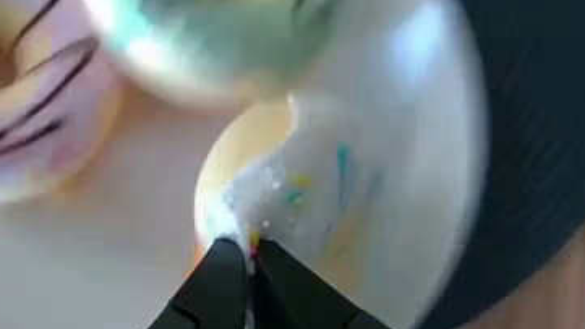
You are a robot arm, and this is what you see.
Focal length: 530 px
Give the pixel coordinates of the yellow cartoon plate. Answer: Yellow cartoon plate not visible.
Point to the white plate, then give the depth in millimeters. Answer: (13, 286), 160 mm
